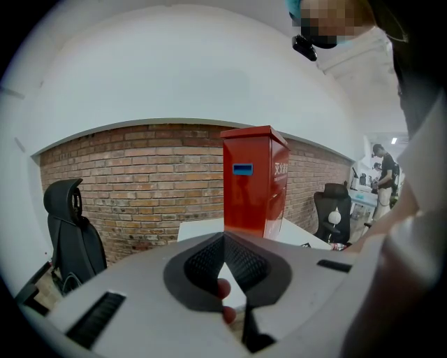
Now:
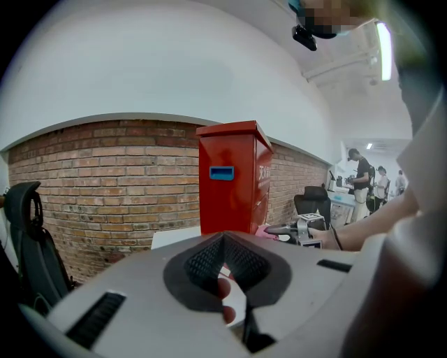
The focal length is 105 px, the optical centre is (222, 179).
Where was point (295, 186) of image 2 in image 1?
[316, 183]
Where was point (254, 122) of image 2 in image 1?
[269, 126]
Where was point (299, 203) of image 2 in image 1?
[319, 201]
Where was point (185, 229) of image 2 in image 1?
[208, 220]
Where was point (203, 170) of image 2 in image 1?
[227, 167]
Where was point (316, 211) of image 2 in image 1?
[336, 209]
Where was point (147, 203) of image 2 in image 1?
[175, 196]
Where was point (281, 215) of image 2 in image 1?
[301, 212]
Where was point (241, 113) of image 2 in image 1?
[259, 113]
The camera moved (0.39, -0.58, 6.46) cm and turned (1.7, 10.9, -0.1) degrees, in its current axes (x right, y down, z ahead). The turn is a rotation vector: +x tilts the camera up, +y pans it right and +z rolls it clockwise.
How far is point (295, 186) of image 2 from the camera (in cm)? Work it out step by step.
In image 1: (316, 183)
Lens distortion: too large to triangulate
Depth: about 127.8 cm
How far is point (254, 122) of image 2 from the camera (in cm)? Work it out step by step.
In image 1: (269, 126)
Lens distortion: too large to triangulate
Depth: about 21.5 cm
